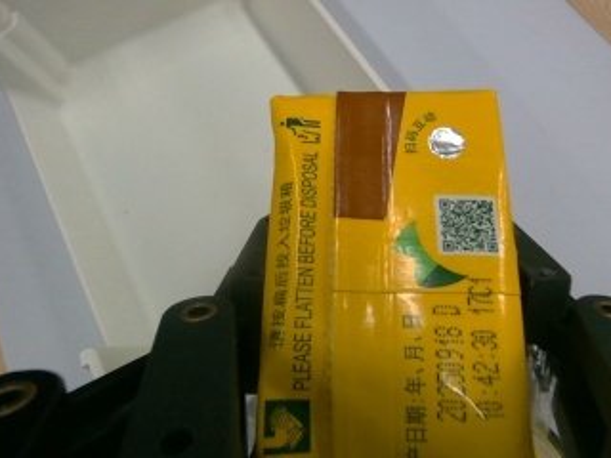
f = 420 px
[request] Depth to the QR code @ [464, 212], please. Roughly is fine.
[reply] 8 cm
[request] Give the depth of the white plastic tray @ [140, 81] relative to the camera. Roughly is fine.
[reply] 33 cm
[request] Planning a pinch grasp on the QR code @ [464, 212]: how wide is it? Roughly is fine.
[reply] 1 cm
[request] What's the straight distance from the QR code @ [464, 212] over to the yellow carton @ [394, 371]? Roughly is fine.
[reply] 3 cm
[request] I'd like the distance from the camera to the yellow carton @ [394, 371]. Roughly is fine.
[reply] 7 cm
